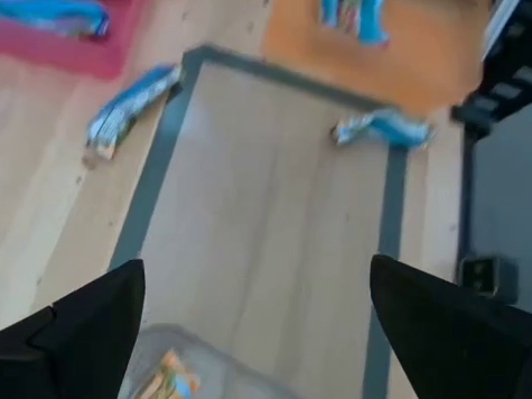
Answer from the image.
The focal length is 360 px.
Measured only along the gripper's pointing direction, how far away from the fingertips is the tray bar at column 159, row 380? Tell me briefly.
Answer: Still 0.14 m.
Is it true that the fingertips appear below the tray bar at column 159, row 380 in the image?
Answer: No.
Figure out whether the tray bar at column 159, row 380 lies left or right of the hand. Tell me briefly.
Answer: Left, that's it.
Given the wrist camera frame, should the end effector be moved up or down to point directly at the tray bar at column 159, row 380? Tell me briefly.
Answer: Down, toward the tray bar at column 159, row 380.
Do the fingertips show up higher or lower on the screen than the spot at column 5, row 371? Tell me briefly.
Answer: The fingertips are higher in the shot.
